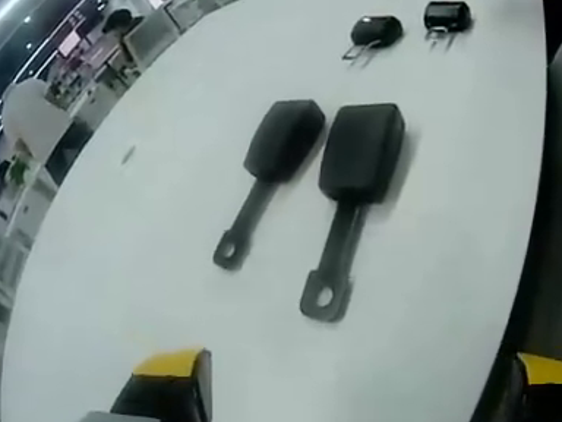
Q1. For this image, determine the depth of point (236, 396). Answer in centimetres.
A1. 17.7 centimetres.

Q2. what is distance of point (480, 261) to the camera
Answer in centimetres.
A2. 14.6 centimetres.

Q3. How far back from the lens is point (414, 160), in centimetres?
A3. 20.4 centimetres.

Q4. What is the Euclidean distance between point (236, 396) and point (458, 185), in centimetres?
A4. 20.2 centimetres.

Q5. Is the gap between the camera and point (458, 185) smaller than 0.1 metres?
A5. No.

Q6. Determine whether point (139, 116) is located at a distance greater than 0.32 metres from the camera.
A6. Yes.

